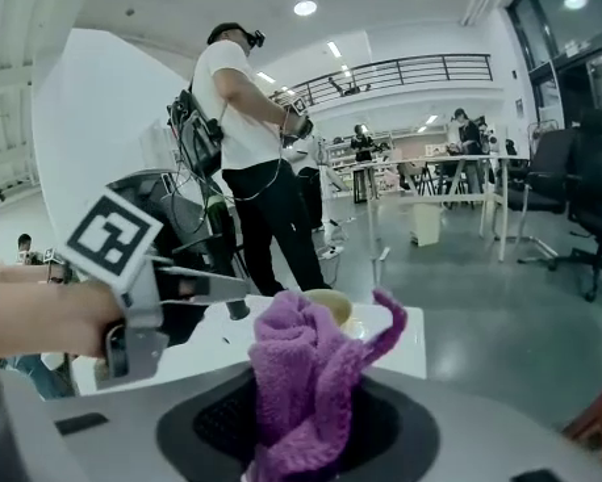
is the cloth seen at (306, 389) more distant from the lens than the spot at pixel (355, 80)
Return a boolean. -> False
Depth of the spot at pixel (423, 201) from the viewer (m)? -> About 1.41 meters
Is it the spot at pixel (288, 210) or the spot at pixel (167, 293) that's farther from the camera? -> The spot at pixel (288, 210)
